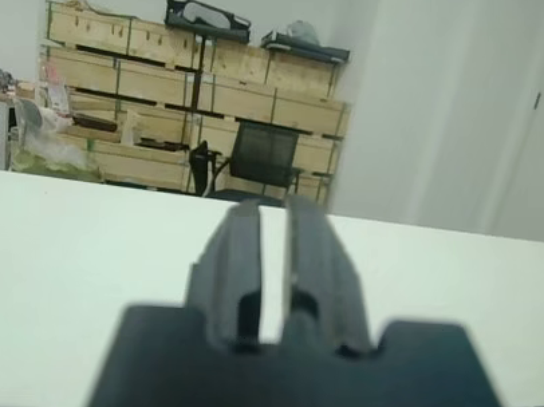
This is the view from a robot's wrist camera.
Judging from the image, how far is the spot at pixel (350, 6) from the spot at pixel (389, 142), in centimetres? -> 100.4 cm
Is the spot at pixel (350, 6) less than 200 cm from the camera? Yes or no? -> no
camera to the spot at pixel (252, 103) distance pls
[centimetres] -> 286.2 cm
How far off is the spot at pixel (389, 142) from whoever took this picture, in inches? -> 106.8 in
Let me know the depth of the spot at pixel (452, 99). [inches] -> 101.5 in
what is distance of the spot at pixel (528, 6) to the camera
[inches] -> 96.8 in
